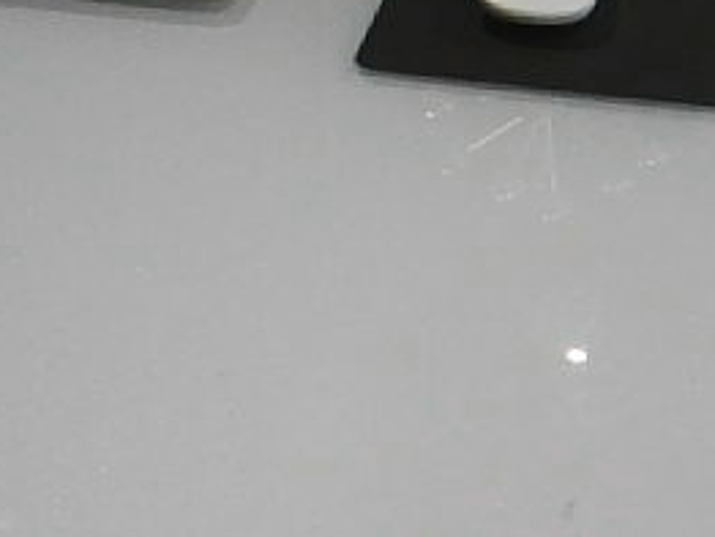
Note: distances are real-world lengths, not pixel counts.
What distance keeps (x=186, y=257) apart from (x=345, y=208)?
6.1 cm

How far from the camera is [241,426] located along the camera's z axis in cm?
37.1

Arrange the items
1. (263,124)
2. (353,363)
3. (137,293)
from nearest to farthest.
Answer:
1. (353,363)
2. (137,293)
3. (263,124)

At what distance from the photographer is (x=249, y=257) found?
0.444m

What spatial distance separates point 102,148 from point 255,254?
92mm

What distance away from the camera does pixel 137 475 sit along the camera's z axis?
354mm

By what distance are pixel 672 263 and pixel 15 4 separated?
322 millimetres

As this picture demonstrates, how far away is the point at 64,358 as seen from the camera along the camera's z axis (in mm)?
397

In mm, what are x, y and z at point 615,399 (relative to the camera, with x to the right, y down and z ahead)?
(75, 38, 383)

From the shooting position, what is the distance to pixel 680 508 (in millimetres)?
343

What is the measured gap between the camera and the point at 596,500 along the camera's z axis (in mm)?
346

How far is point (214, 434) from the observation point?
0.369m

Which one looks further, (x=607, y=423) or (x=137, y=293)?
(x=137, y=293)

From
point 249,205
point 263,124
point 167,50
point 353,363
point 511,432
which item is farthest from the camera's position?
point 167,50

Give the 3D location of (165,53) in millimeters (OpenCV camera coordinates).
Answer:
(-78, -88, 578)

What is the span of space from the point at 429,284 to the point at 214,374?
0.081 m

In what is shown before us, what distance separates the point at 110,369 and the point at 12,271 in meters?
0.062

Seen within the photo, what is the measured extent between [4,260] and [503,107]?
0.208 metres

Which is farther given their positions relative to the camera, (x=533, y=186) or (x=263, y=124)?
(x=263, y=124)

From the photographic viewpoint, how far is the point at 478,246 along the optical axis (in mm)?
453

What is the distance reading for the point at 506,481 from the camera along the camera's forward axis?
35.3cm

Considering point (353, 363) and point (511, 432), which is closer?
point (511, 432)

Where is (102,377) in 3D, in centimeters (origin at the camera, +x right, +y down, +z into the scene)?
(-7.2, 3.1, 39.0)
